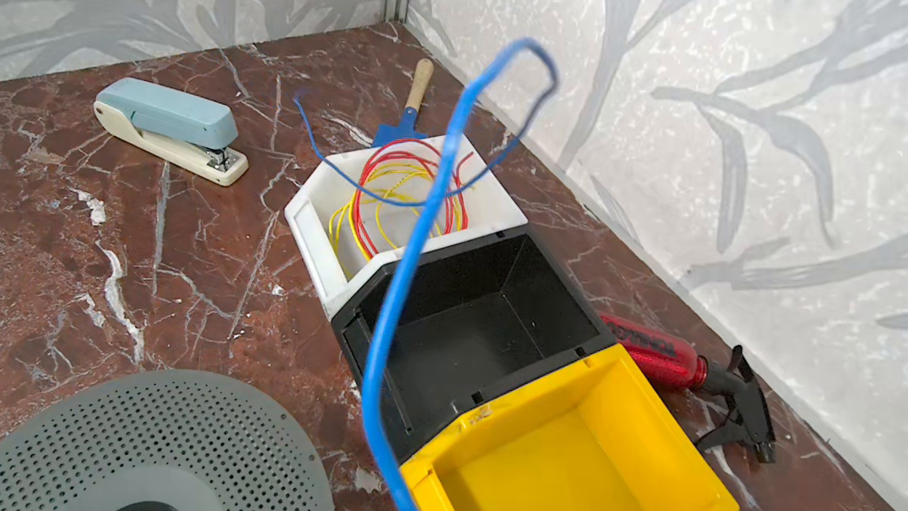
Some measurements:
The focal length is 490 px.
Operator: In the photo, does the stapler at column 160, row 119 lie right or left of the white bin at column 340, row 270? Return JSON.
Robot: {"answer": "left"}
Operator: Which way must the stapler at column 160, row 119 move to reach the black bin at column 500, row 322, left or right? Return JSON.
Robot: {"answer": "right"}
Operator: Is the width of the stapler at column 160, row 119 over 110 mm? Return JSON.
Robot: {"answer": false}
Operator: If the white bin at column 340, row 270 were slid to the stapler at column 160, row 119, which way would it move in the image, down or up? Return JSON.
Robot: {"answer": "up"}
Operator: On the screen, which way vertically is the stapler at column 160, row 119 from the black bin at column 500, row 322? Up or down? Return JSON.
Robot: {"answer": "up"}
